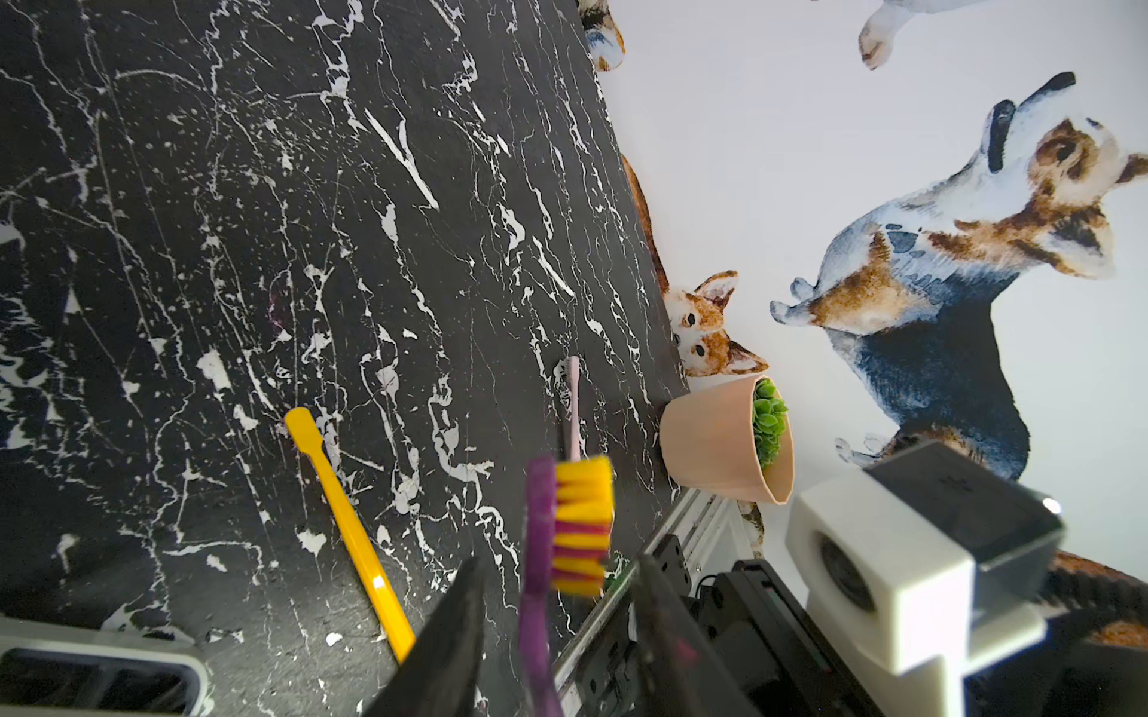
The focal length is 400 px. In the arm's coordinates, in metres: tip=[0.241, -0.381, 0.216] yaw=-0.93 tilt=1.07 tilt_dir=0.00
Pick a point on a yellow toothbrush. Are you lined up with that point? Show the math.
Yellow toothbrush: pixel (301, 424)
Going straight down, the gripper lands at: (297, 526)
Error right in the picture: about -0.009 m
Error up in the picture: about 0.052 m
Picture right, in the arm's axes = (cos(yaw), sin(yaw)) = (cos(-0.93), sin(-0.93)) = (0.598, -0.802)
Picture up, in the arm's axes = (-sin(yaw), cos(yaw)) = (0.802, 0.598)
Move = error right * picture right + error up * picture up = -0.009 * (0.598, -0.802) + 0.052 * (0.802, 0.598) = (0.036, 0.038) m
New position = tip + move = (0.241, -0.381) + (0.036, 0.038) = (0.277, -0.343) m
Distance to move = sqrt(0.036^2 + 0.038^2) = 0.052 m
Lined up (within 0.02 m)? 0.052 >= 0.02, so no
